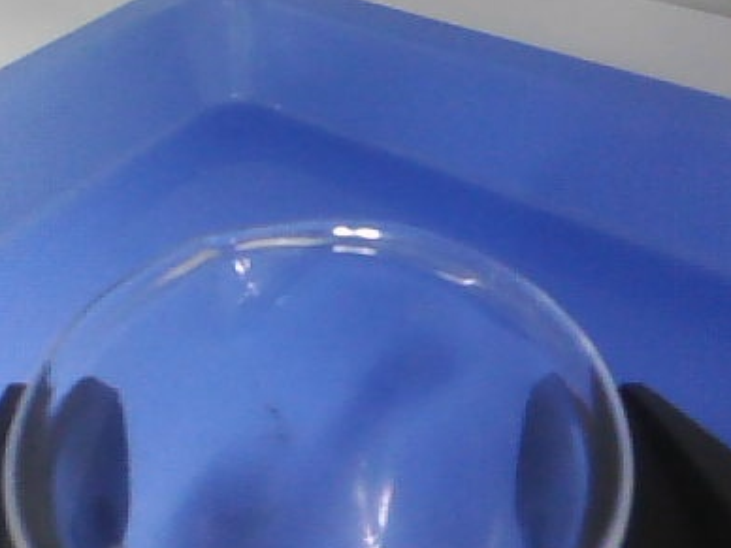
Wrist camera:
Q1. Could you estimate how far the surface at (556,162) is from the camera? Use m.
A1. It's 0.231 m away.

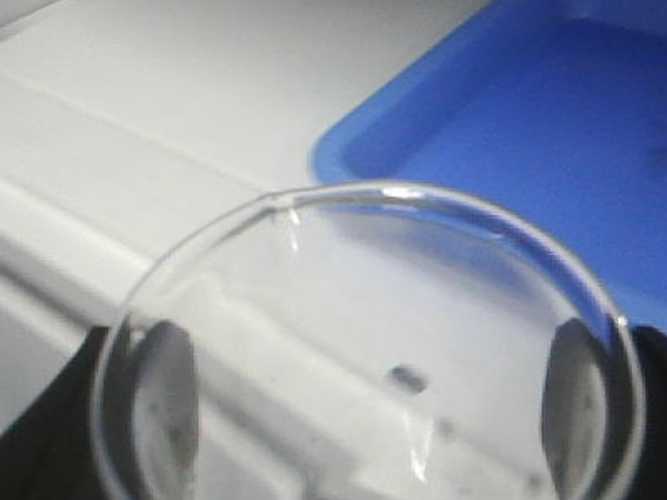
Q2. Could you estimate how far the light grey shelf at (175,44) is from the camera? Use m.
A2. It's 0.519 m away.

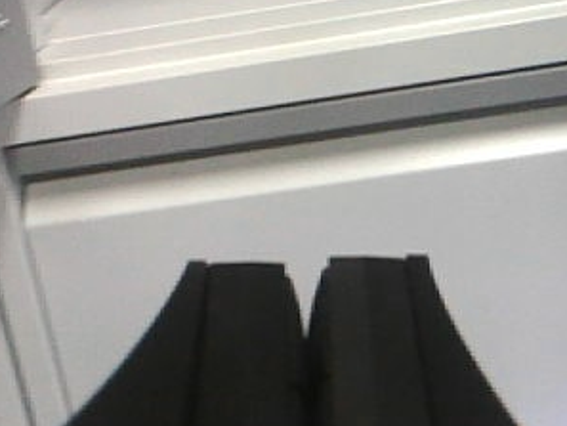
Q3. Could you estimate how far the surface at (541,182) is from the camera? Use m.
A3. It's 0.488 m away.

